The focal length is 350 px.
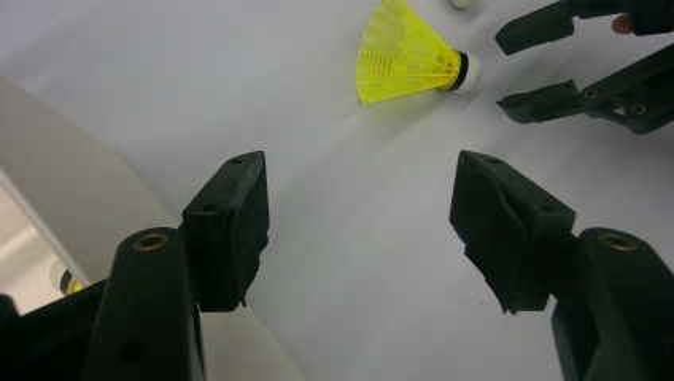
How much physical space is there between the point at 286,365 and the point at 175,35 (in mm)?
234

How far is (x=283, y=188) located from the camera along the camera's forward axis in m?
0.226

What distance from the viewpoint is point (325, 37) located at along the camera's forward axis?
252 mm

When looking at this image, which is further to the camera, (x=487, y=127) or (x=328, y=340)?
(x=487, y=127)

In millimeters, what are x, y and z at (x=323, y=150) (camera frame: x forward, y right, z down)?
(234, -9, -28)

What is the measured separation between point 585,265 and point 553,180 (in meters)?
0.208

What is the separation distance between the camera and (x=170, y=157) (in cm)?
22.4

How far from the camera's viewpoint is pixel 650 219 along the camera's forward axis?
24.3cm

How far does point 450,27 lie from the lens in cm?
26.3

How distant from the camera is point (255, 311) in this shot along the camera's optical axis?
209mm

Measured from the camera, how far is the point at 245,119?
0.768ft

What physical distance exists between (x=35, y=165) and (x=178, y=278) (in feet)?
0.196

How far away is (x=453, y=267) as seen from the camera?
0.737 feet

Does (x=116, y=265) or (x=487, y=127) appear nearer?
(x=116, y=265)

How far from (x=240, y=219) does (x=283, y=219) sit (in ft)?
0.467

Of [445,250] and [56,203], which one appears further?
[445,250]

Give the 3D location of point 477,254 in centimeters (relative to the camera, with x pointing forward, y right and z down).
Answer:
(9.5, 3.9, 1.8)

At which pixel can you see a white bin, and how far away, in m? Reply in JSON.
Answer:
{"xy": [72, 183], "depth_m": 0.103}
